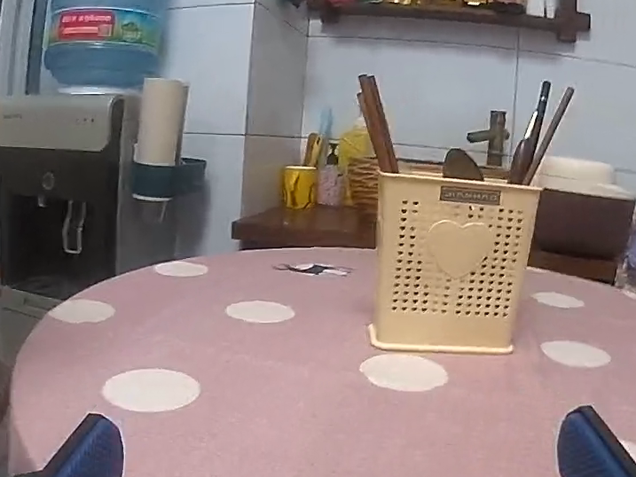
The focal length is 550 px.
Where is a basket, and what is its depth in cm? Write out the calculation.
Position in the image: (454, 243)
Opposite edges: (378, 260), (524, 269)
Size in pixels = √((524 − 378)² + (269 − 260)²) = 146 px
Physical size ≈ 13.2 cm
Distance = focal length × physical size ÷ size in pixels = 550 × 13.2 ÷ 146 = 49.7 cm
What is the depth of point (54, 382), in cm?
35.6
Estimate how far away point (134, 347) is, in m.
0.440
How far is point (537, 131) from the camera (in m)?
0.493
